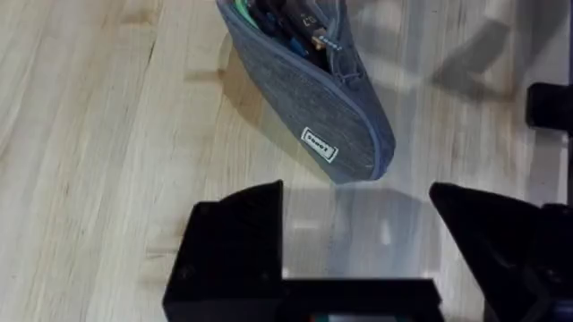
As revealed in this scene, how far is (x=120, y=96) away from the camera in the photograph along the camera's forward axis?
0.365m

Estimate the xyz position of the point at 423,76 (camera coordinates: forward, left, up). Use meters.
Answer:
(0.348, -0.148, 0.094)

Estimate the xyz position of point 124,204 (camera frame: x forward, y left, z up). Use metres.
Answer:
(0.343, 0.168, -0.042)

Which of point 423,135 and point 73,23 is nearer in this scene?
point 423,135

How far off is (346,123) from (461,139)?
148mm

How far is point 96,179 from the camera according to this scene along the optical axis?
350 mm

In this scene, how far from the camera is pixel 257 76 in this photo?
30.5 centimetres

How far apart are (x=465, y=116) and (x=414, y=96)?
2.18 inches

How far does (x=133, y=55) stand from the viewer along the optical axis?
373 millimetres

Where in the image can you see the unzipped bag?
[308,85]

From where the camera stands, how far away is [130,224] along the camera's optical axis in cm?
33.9

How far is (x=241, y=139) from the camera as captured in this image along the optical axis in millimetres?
348

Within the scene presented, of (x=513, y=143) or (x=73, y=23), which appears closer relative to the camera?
(x=513, y=143)

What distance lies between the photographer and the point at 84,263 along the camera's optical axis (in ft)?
1.098

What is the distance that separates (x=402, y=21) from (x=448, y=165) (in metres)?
0.165

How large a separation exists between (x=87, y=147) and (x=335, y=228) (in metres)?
0.281

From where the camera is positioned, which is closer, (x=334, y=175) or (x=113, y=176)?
(x=334, y=175)

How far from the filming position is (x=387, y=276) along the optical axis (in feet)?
1.030
